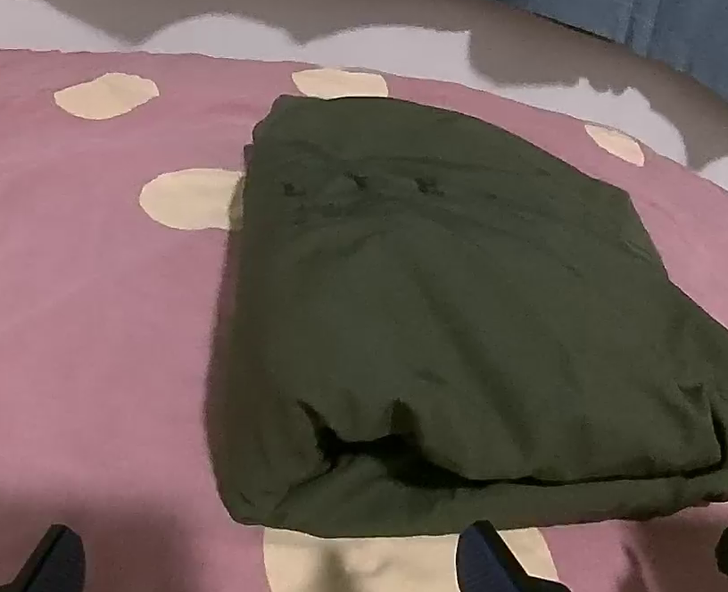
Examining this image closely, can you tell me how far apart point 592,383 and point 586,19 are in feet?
2.369

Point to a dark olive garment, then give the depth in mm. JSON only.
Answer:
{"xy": [453, 314], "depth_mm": 179}

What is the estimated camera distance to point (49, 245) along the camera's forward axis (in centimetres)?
27.0

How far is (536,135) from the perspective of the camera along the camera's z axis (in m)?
0.584

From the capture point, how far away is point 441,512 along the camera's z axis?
178 mm

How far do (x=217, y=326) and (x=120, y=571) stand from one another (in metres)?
0.125

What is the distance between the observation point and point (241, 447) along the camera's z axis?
0.169 meters

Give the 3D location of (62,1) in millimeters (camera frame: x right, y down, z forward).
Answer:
(-435, -484, 671)

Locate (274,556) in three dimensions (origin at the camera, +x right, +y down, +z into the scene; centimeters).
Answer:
(-2.7, 8.2, 15.8)

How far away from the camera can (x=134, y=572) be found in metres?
0.142

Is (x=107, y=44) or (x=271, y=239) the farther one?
(x=107, y=44)

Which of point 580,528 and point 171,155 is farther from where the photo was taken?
point 171,155

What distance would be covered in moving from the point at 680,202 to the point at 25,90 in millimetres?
729

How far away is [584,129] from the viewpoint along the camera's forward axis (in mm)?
646

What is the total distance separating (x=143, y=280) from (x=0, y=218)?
12.0cm

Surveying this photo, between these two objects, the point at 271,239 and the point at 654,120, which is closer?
the point at 271,239

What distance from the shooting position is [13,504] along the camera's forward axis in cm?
14.8

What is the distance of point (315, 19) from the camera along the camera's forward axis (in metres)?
0.755
